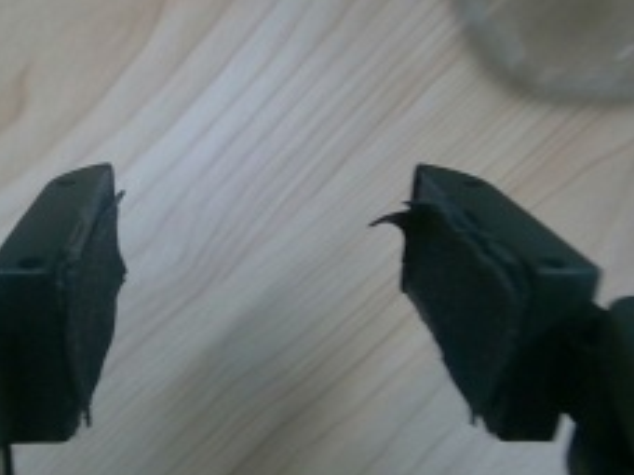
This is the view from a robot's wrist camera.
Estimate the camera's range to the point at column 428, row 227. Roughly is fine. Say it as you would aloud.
Four inches

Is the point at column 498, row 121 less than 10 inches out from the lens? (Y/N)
Y

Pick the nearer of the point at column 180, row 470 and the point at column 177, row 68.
The point at column 180, row 470

